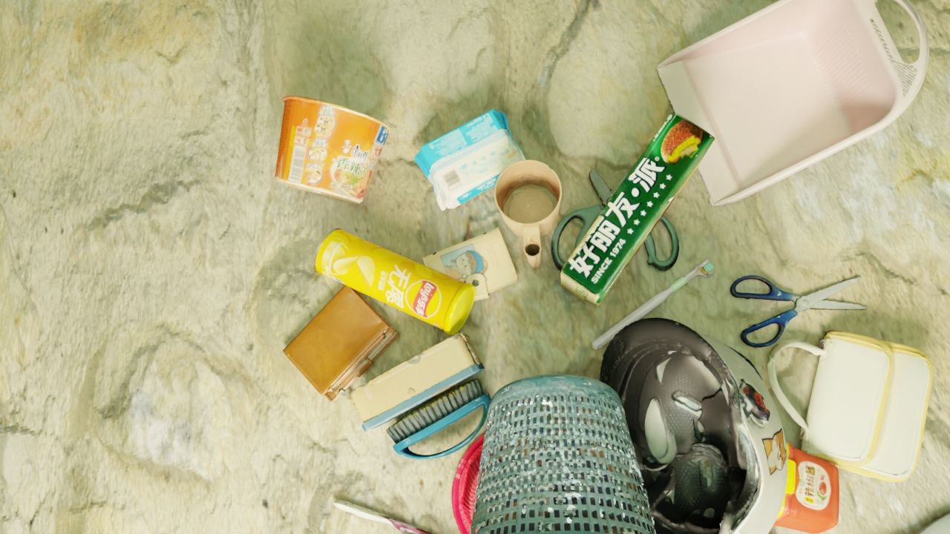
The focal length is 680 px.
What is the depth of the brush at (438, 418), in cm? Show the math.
Edges: (394, 451), (489, 399)
Physical size parallel to the image plane ≈ 14.1 cm
Apparent size = √((489 − 394)² + (451 − 399)²) = 108 px
Depth = focal length × physical size ÷ apparent size = 680 × 14.1 ÷ 108 = 88.8 cm
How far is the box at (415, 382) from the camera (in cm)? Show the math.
Edges: (357, 413), (474, 350)
Physical size parallel to the image plane ≈ 17.3 cm
Apparent size = √((474 − 357)² + (413 − 350)²) = 133 px
Depth = focal length × physical size ÷ apparent size = 680 × 17.3 ÷ 133 = 88.5 cm
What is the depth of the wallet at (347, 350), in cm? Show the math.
Edges: (305, 377), (374, 308)
Physical size parallel to the image plane ≈ 13.3 cm
Apparent size = √((374 − 305)² + (377 − 308)²) = 98 px
Depth = focal length × physical size ÷ apparent size = 680 × 13.3 ÷ 98 = 92.3 cm
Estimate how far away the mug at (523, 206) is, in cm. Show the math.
Edges: (531, 159), (531, 267)
Physical size parallel to the image plane ≈ 14.1 cm
Apparent size = 267 − 159 = 108 px
Depth = focal length × physical size ÷ apparent size = 680 × 14.1 ÷ 108 = 88.8 cm
